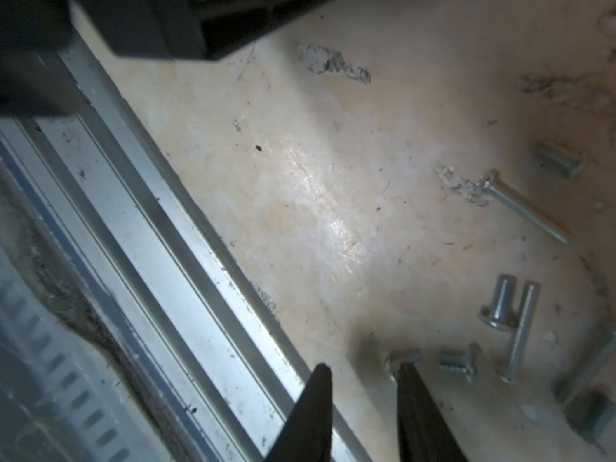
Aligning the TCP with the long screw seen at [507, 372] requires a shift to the right.
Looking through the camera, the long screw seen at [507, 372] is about 9.9 cm away.
